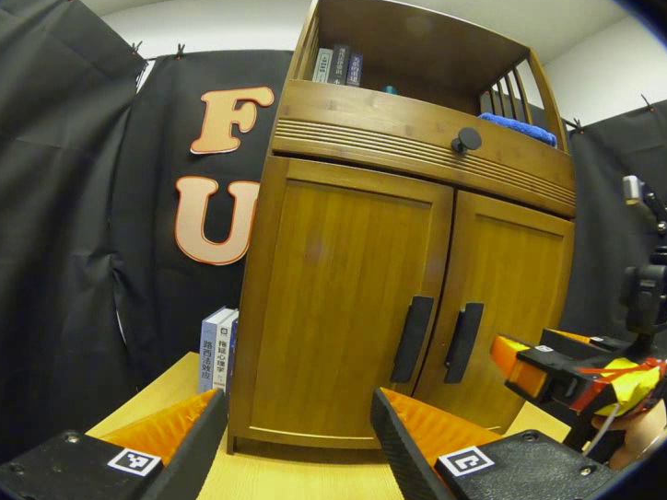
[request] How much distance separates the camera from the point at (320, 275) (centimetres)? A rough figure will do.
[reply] 41
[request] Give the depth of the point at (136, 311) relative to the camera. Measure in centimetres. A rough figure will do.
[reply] 92
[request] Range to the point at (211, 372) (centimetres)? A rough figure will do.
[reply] 60
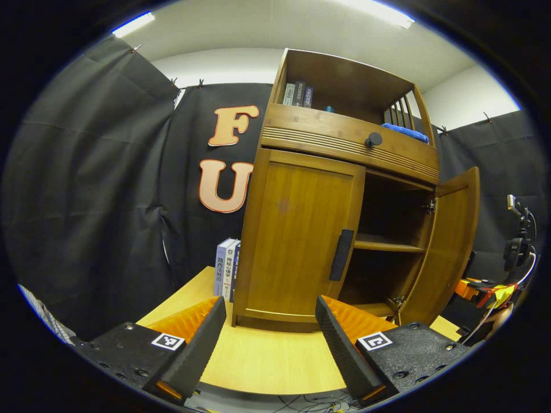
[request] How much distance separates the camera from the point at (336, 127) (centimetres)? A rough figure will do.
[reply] 44
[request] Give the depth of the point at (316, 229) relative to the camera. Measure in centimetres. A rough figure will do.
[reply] 44
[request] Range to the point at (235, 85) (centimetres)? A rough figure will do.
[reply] 101
